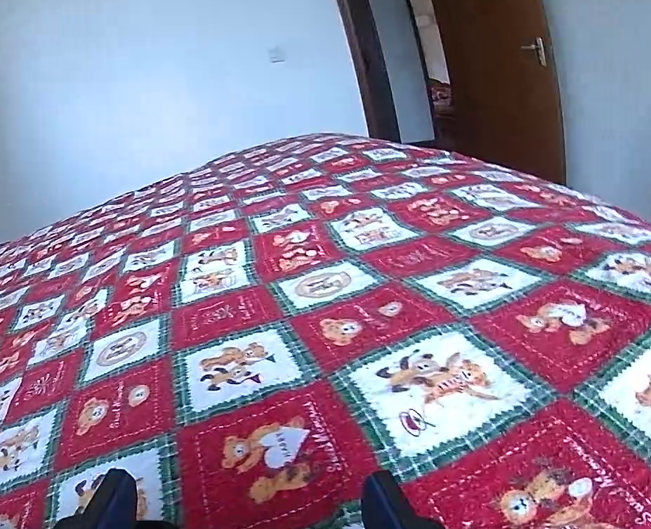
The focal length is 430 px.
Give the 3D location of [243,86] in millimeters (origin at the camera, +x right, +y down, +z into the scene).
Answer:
(-410, -1023, 2264)

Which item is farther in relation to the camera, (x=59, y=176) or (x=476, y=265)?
(x=59, y=176)

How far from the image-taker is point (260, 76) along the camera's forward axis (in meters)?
2.277

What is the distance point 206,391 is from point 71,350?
0.227m

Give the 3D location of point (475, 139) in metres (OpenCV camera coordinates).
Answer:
(1.059, -0.908, 2.829)

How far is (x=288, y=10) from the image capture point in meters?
2.204

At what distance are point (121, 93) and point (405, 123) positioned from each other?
9.601ft

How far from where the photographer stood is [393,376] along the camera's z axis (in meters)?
0.229

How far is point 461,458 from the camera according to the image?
16.6 cm

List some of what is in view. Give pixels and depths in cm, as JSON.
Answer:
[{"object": "bedspread", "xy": [453, 316], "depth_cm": 27.6}, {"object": "open brown door", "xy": [488, 35], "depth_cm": 226.7}]

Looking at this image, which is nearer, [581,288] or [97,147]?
[581,288]

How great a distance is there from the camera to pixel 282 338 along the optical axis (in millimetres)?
309

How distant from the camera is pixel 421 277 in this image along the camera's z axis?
35.5 centimetres

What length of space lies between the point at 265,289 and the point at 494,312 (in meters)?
0.222

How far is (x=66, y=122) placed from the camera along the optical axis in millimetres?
1970

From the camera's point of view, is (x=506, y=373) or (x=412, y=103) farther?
(x=412, y=103)

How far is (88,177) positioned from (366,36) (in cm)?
295.3

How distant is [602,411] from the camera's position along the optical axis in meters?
0.160
